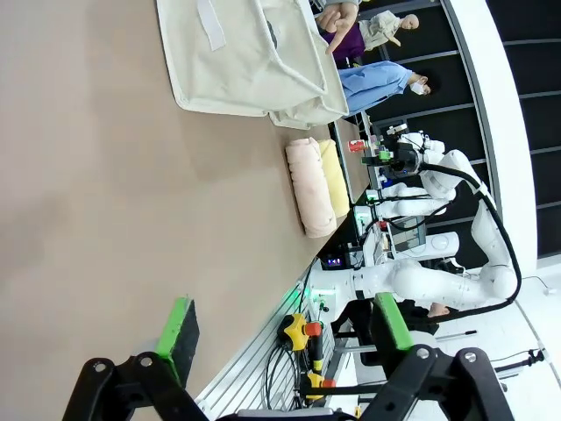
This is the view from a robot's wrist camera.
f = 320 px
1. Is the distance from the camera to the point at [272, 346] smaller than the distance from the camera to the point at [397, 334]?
no
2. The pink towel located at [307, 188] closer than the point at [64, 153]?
no
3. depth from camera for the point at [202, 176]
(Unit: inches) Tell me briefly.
Maybe 15.4 in.
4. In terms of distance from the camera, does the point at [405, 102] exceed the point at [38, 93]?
yes
